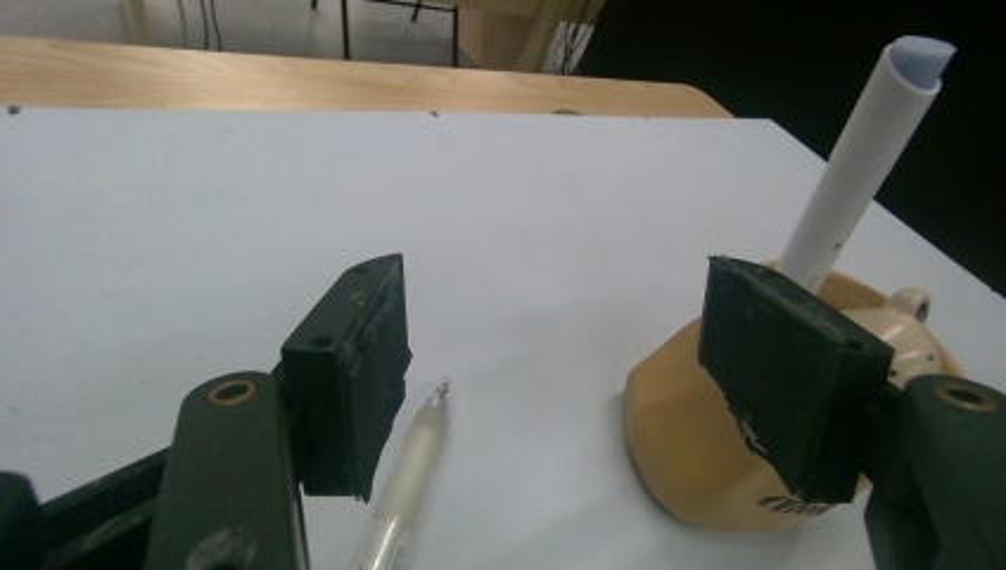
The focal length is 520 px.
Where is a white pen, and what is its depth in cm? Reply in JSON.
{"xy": [406, 485], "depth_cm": 15.4}
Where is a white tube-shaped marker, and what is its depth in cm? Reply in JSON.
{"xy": [902, 86], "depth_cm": 10.7}
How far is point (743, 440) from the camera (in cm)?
15.4
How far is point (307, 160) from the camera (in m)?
0.257
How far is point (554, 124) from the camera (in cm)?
37.1
